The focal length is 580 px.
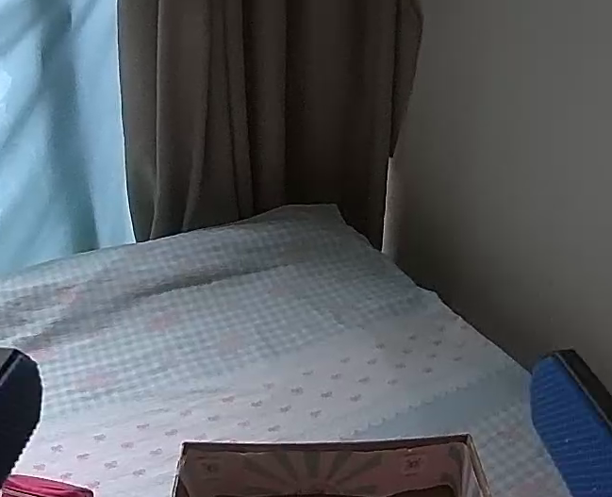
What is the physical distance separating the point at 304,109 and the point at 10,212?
63.3cm

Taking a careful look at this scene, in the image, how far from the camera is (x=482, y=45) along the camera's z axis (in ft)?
2.849

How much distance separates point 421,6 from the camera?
975mm

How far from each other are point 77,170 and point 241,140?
13.85 inches

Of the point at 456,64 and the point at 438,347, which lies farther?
the point at 456,64

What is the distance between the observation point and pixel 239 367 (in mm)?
789

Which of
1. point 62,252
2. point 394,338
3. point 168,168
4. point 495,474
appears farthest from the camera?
point 62,252

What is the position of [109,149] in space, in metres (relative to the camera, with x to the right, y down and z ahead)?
(-0.380, -0.187, 1.065)

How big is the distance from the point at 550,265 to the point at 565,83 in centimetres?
28.2

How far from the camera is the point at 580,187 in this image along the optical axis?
0.764 m

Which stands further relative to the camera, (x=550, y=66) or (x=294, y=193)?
(x=294, y=193)

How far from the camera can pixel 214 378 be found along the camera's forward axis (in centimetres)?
76.6

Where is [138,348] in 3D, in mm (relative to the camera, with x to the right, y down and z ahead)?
(-240, 148, 805)

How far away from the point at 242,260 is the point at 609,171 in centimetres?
59.8

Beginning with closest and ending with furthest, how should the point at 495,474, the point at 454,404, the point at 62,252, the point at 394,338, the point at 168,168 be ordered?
the point at 495,474 < the point at 454,404 < the point at 394,338 < the point at 168,168 < the point at 62,252

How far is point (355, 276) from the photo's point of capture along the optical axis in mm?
967

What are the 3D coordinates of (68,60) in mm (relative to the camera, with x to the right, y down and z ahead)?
(-454, -351, 997)

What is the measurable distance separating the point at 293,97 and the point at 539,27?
50.9 cm

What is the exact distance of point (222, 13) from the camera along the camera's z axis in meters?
0.910

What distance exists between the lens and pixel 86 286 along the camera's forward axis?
87.9 cm

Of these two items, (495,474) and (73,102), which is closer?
(495,474)

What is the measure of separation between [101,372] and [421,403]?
0.436 metres

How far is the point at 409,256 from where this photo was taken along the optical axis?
3.945 feet
